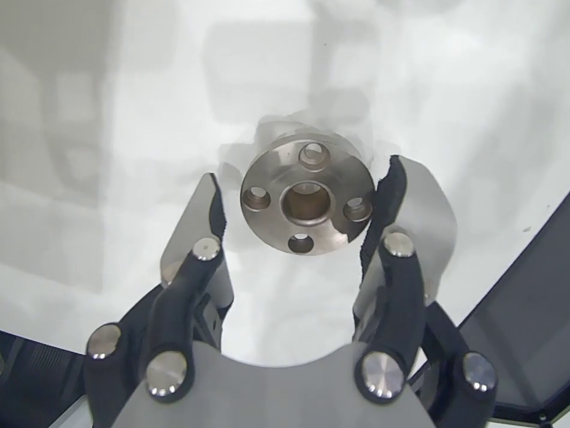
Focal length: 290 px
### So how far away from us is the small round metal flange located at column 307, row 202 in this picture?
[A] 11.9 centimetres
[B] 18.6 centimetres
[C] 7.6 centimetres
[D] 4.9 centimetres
[A]

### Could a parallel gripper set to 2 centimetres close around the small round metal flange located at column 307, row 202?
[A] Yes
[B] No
[B]

